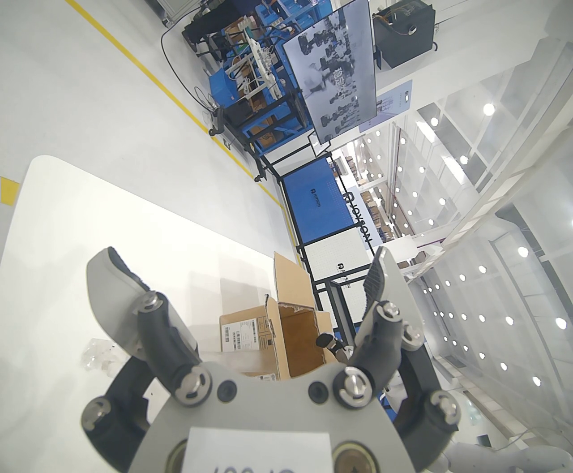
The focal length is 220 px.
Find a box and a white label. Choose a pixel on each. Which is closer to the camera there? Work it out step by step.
Box: pixel (283, 359), depth ≈ 42.1 cm
White label: pixel (239, 335), depth ≈ 47.8 cm
Depths: 42.1 < 47.8
Closer: box
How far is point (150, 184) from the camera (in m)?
1.35
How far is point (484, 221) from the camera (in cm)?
432.2
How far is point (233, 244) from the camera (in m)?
0.71
